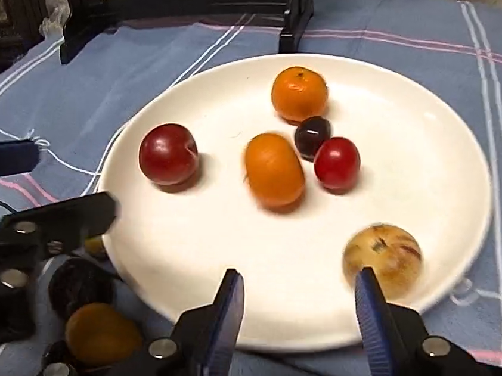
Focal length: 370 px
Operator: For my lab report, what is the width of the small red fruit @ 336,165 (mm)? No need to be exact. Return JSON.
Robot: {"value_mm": 29}
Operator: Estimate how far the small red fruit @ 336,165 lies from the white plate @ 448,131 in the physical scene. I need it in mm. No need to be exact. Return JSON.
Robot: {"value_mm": 94}
